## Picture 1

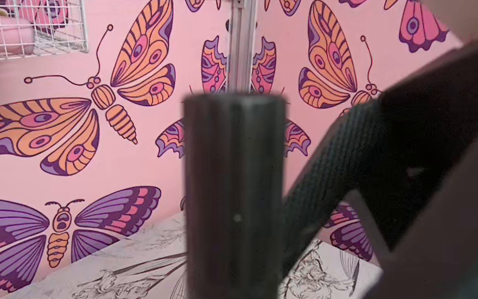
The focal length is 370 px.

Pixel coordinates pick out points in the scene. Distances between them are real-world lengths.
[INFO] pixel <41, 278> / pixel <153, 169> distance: 10 inches
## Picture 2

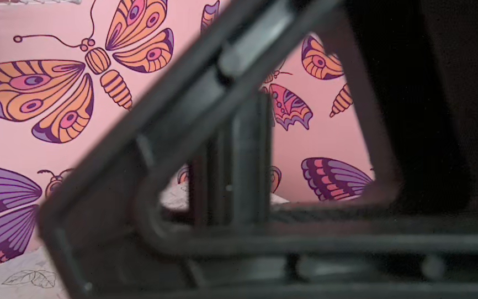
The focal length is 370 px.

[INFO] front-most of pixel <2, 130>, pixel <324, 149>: pixel <2, 130>
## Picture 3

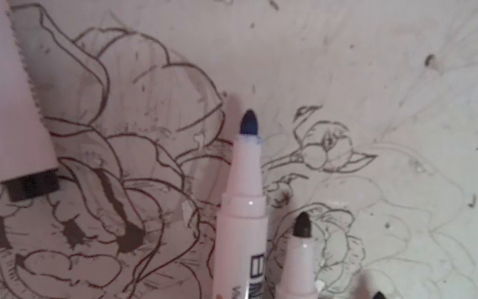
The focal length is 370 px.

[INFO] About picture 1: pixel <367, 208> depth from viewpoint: 4 inches
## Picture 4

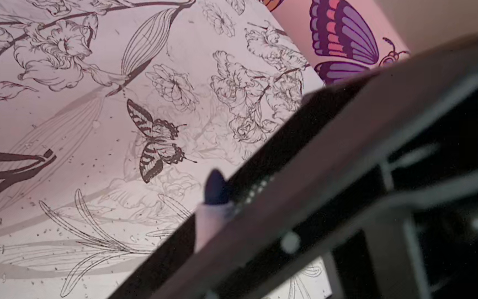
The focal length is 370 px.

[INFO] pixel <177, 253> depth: 3 inches
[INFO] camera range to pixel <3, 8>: 14 inches
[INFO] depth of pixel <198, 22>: 21 inches
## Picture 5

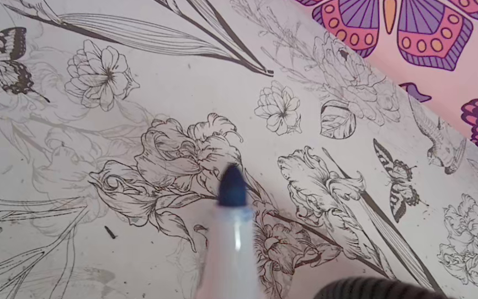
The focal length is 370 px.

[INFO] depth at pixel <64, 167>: 10 inches
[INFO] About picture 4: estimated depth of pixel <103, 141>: 13 inches
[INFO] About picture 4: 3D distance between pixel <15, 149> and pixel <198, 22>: 12 inches
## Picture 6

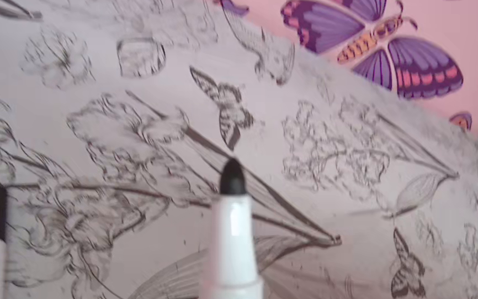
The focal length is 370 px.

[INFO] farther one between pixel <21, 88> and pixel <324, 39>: pixel <324, 39>
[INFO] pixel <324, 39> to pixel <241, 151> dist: 10 inches
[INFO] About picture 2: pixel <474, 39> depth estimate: 2 inches
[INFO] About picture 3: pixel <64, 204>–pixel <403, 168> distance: 4 inches
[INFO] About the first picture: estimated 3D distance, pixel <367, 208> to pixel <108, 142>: 22 inches
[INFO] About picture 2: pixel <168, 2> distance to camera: 25 inches
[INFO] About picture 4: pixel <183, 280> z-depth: 2 inches
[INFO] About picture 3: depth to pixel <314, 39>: 4 inches
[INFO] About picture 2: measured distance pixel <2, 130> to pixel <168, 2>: 12 inches
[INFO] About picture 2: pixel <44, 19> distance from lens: 19 inches
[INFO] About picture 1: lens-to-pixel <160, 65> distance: 25 inches
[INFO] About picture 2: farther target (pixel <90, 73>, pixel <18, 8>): pixel <90, 73>
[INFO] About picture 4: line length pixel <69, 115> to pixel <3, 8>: 5 inches
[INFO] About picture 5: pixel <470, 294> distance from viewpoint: 16 inches
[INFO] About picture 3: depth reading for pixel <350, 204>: 4 inches
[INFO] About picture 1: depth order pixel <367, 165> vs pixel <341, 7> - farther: pixel <341, 7>
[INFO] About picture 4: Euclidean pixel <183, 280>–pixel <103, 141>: 12 inches
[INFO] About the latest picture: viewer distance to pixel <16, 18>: 13 inches
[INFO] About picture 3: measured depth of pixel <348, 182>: 4 inches
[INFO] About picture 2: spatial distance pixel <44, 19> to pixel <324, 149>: 19 inches
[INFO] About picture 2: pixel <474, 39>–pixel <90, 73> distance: 22 inches
